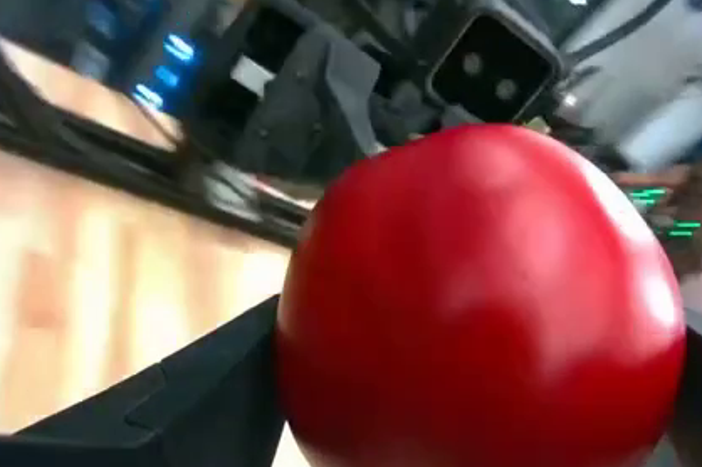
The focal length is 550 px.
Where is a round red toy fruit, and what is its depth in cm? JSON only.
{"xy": [482, 323], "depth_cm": 7.1}
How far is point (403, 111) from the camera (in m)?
0.24
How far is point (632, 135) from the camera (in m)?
4.27
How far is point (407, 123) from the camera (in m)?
0.23
